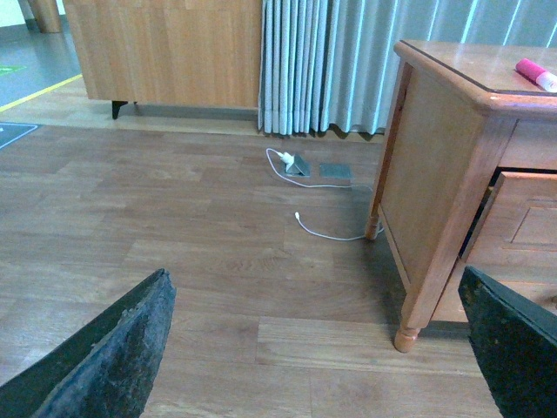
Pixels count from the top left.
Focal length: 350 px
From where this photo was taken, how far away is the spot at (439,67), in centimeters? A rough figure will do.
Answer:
51 cm
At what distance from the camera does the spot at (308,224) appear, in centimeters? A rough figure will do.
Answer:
107 cm
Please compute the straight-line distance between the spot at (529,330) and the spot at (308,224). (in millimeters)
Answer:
997 mm
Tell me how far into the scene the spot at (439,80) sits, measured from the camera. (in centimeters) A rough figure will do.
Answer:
50 cm
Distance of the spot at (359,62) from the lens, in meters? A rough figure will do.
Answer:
1.51 m
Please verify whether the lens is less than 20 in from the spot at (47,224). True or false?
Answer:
false
